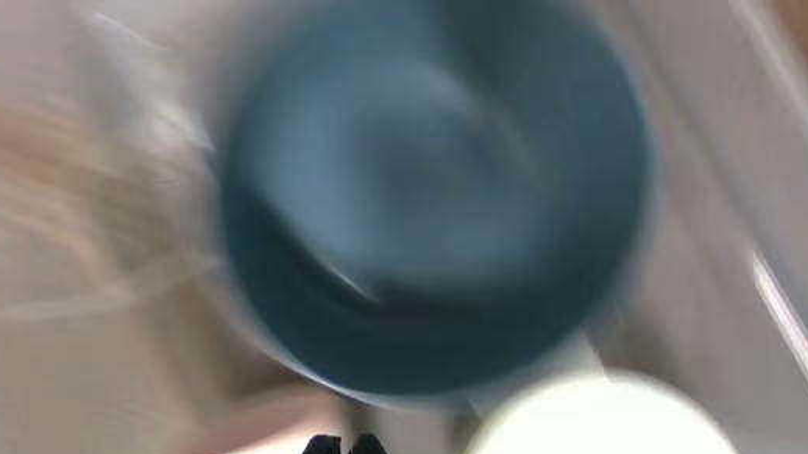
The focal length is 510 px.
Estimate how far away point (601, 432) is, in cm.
27.5
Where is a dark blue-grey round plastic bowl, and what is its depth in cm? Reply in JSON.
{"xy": [420, 351], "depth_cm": 27.9}
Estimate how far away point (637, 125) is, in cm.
28.6
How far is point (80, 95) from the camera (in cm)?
29.8
